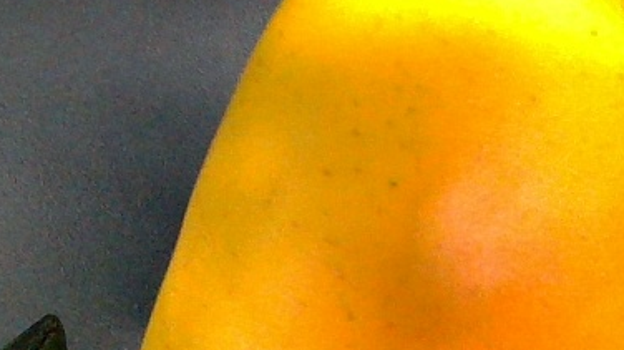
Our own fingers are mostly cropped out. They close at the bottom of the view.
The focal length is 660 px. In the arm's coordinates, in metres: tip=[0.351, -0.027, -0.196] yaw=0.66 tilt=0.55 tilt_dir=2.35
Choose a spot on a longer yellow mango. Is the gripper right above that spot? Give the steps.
Longer yellow mango: at (412, 320)
Spot straight below the gripper: (334, 345)
Error right in the image: about 0.007 m
Error up in the image: about 0.010 m
Image right, in the arm's axes = (cos(yaw), sin(yaw)) = (cos(0.66), sin(0.66)) = (0.790, 0.613)
Image up, in the arm's axes = (-sin(yaw), cos(yaw)) = (-0.613, 0.790)
Move = error right * image right + error up * image up = 0.007 * (0.790, 0.613) + 0.010 * (-0.613, 0.790) = (-0.001, 0.012) m
New position = tip + move = (0.351, -0.027) + (-0.001, 0.012) = (0.350, -0.015) m
Length of the move = sqrt((-0.001)^2 + 0.012^2) = 0.012 m
Lined up (within 0.02 m)? 0.012 < 0.02, so yes
